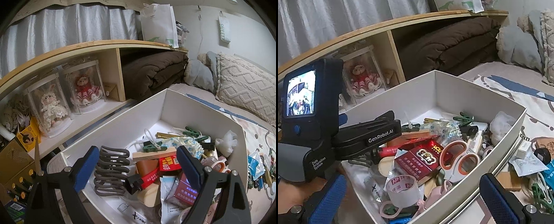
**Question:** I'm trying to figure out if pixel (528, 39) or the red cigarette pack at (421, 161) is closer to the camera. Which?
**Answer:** The red cigarette pack at (421, 161)

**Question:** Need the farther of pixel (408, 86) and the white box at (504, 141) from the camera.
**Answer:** Pixel (408, 86)

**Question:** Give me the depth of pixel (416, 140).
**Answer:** 29.5 centimeters

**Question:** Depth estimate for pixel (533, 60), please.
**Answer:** 64.6 centimeters

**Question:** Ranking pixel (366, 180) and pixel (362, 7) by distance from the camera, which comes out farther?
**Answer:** Pixel (362, 7)

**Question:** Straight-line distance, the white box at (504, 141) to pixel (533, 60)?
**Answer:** 71.1 centimeters

